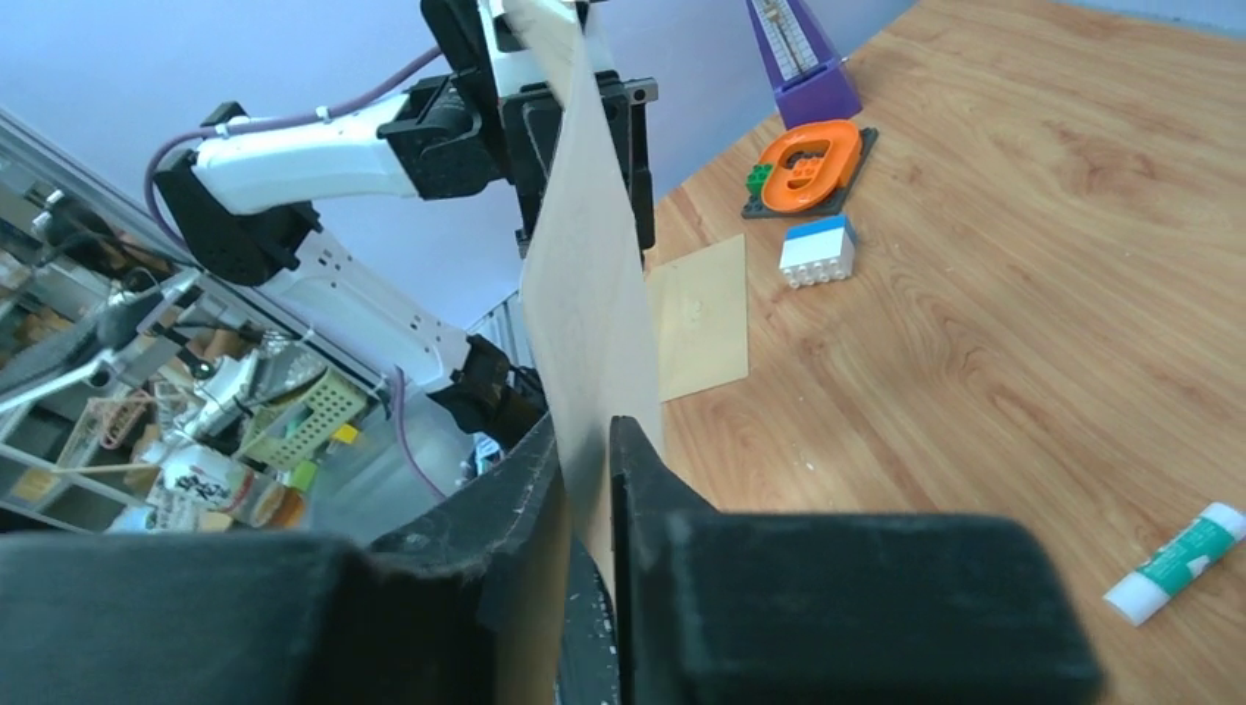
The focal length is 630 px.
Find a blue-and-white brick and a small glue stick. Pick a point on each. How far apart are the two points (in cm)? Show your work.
Blue-and-white brick: at (819, 246), depth ≈ 62.8 cm
Small glue stick: at (1208, 536), depth ≈ 34.0 cm
Gap across the image ≈ 23.7 cm
Depth gap = 62.8 - 34.0 = 28.8 cm
Distance = sqrt(gap across the image^2 + depth gap^2) = sqrt(23.7^2 + 28.8^2) = 37.3 cm
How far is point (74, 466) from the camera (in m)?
3.608
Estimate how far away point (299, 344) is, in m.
0.967
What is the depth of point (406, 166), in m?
0.429
